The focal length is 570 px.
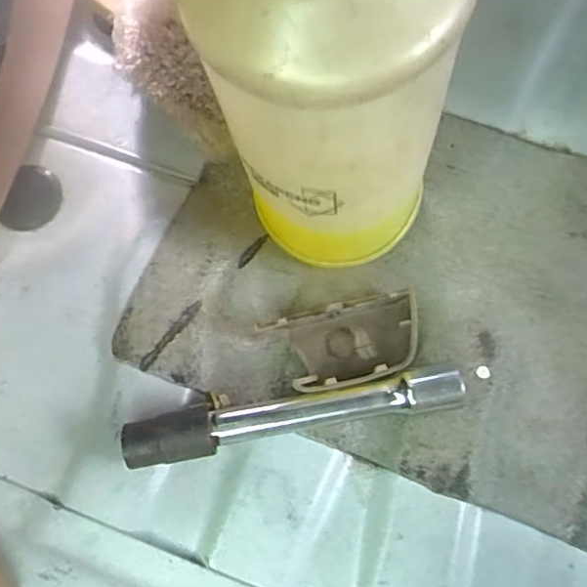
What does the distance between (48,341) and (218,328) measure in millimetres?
84

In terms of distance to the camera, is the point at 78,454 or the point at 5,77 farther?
the point at 5,77

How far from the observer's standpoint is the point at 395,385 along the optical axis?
250 millimetres

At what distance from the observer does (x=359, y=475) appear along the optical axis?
0.263 metres

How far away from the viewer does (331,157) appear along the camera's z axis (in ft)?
0.607

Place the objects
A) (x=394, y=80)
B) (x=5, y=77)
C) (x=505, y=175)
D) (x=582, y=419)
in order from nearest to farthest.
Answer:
(x=394, y=80), (x=582, y=419), (x=505, y=175), (x=5, y=77)

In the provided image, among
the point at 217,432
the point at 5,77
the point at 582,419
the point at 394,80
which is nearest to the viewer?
the point at 394,80

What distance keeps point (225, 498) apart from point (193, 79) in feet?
0.642

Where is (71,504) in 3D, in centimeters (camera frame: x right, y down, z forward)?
(-10.0, 9.5, 25.5)

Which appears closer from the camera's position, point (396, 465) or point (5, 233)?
point (396, 465)

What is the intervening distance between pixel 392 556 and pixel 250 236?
16.9 centimetres

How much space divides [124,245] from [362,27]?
0.637 feet

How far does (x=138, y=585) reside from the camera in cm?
24.3

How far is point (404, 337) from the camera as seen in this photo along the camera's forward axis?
27.0cm

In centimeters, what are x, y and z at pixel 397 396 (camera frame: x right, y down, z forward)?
(4.5, 4.4, 24.5)

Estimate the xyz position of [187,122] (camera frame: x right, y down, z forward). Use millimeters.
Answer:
(-52, -83, 277)

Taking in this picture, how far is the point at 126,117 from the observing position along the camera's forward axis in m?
0.325

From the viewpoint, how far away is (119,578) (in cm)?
24.4

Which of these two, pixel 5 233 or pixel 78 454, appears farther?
pixel 5 233

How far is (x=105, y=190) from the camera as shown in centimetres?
31.6

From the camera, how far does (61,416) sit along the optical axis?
26.7 cm

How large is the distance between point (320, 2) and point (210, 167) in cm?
18.5

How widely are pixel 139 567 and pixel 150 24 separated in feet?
0.815
